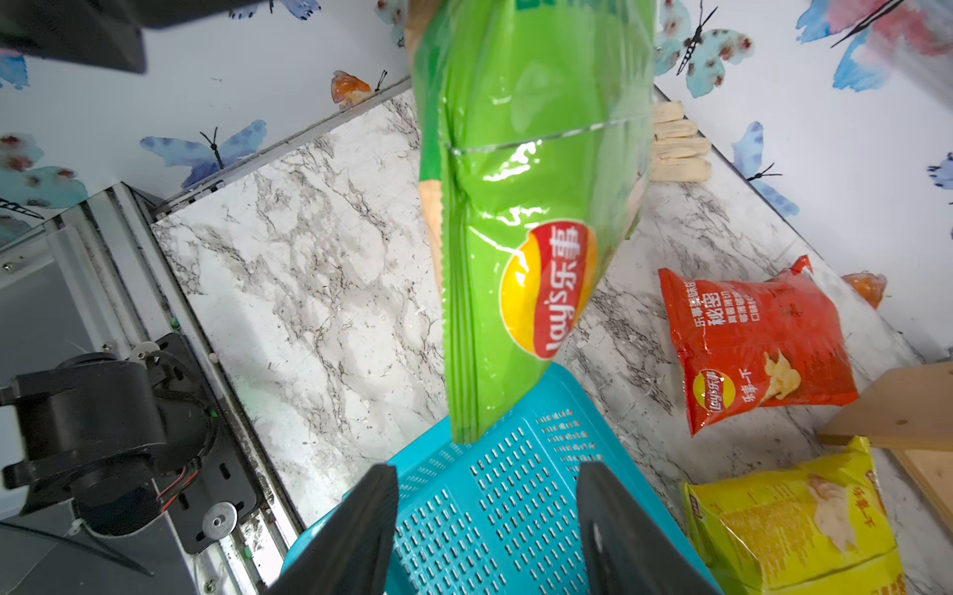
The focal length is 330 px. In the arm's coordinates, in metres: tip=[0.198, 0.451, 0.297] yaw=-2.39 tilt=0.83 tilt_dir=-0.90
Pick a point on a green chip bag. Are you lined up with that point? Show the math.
Green chip bag: at (530, 154)
Where the gripper would land if lowered vertically: (458, 447)
Error right in the picture ~ 0.008 m
Error up in the picture ~ 0.071 m
Picture right, in the arm's axes = (cos(yaw), sin(yaw)) = (cos(-2.39), sin(-2.39)) = (-0.731, -0.683)
Picture up, in the arm's axes = (-sin(yaw), cos(yaw)) = (0.683, -0.731)
Move = error right * picture right + error up * picture up = 0.008 * (-0.731, -0.683) + 0.071 * (0.683, -0.731) = (0.043, -0.057) m
New position = tip + move = (0.198, 0.451) + (0.043, -0.057) = (0.241, 0.394) m
Distance to move = sqrt(0.043**2 + (-0.057)**2) = 0.071 m
Lined up (within 0.02 m)? 0.071 >= 0.02, so no
